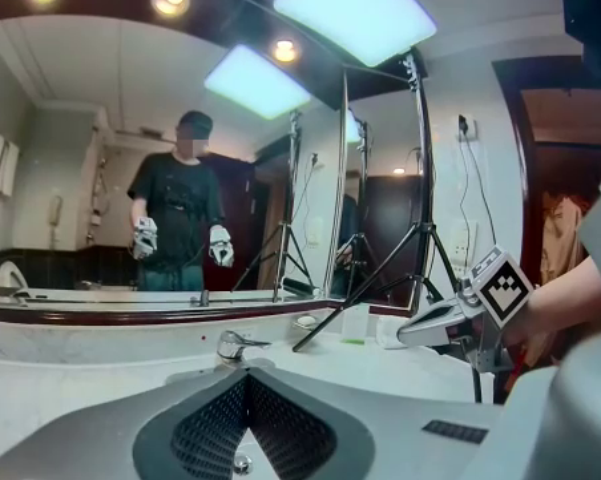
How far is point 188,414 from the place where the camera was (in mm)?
47

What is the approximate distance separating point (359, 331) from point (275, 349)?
1.056 ft

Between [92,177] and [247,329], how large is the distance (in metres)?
1.949

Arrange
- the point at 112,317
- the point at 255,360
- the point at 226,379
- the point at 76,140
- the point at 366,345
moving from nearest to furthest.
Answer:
the point at 226,379, the point at 112,317, the point at 255,360, the point at 366,345, the point at 76,140

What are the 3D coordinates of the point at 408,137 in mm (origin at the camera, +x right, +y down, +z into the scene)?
(562, -516, 976)

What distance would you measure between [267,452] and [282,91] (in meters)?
1.078

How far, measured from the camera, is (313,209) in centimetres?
119.0

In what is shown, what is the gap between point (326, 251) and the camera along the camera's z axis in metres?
1.109

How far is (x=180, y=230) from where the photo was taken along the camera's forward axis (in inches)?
35.42

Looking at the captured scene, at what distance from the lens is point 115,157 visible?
4.403ft

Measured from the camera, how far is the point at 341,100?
2.786 feet

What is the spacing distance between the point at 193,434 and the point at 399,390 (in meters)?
0.559

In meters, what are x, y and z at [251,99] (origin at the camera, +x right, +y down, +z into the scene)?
(-0.190, -0.671, 0.846)

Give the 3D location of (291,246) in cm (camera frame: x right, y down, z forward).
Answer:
(-4.1, 3.2, 99.9)

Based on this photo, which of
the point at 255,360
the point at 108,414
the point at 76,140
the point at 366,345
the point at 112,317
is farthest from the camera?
the point at 76,140

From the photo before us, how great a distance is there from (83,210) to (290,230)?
1759 mm

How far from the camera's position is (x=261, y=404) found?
80mm

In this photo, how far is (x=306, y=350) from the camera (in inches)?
22.57

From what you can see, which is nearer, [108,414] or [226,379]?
[108,414]

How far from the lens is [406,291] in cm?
80.2

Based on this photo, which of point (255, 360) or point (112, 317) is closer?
point (112, 317)

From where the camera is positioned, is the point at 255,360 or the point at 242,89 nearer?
the point at 255,360
